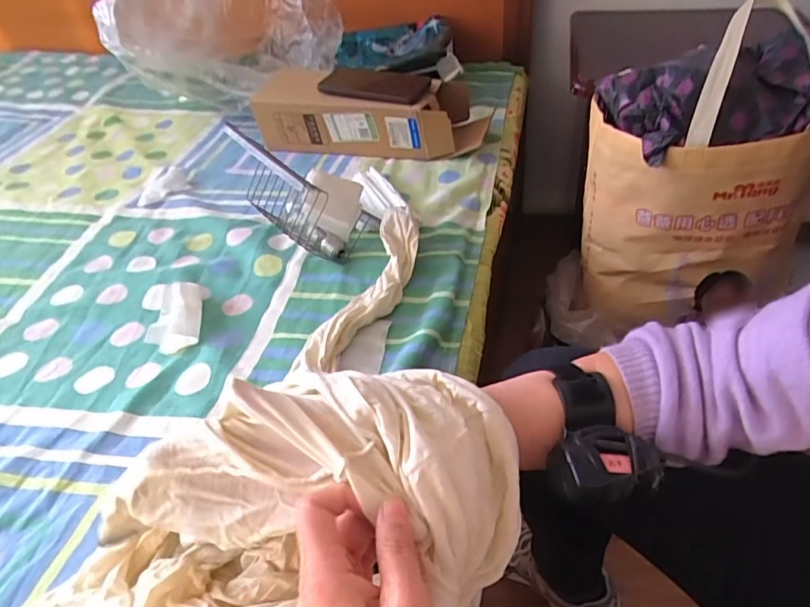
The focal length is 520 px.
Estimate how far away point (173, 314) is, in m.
0.55
